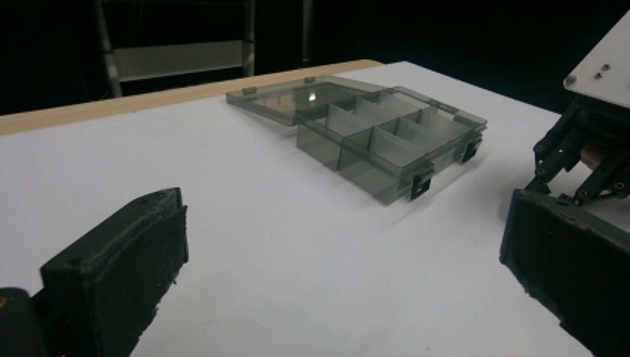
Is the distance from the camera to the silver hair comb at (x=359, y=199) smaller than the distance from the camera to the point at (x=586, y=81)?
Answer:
I don't see any silver hair comb in this image.
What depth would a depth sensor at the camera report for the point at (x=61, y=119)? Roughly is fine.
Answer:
363 mm
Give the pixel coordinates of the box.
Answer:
(x=385, y=140)
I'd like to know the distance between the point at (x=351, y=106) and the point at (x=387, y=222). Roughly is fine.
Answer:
173 mm
